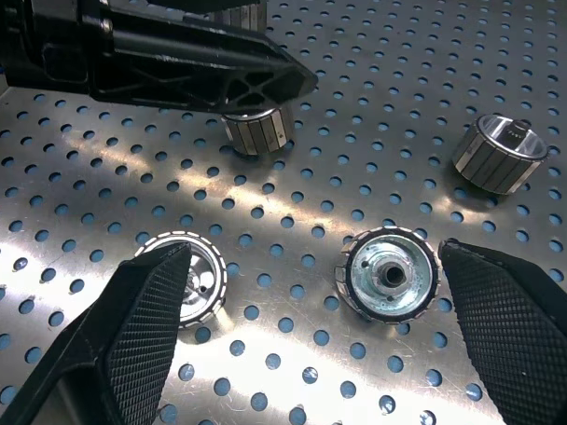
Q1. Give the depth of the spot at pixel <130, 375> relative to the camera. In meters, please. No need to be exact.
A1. 0.06 m

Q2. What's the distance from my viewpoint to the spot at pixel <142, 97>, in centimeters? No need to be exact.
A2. 12 cm

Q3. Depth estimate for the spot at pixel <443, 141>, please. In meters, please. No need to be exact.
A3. 0.22 m

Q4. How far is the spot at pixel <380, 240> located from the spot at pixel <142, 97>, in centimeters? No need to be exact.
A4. 11 cm

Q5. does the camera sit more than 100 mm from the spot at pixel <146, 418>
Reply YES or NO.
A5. NO

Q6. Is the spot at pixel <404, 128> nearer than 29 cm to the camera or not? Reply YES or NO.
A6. YES

